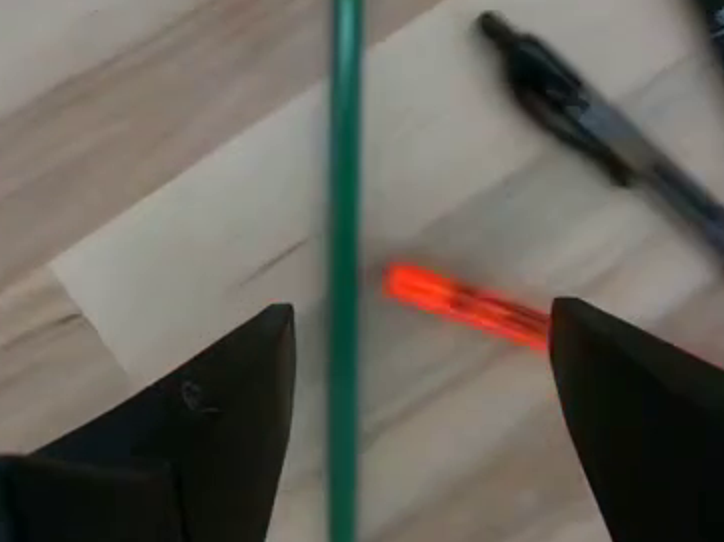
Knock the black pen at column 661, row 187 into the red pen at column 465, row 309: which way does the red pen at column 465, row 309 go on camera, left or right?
left
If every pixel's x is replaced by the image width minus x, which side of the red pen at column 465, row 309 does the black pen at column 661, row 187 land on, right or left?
left
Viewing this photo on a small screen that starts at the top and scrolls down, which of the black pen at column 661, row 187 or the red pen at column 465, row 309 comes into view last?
the red pen
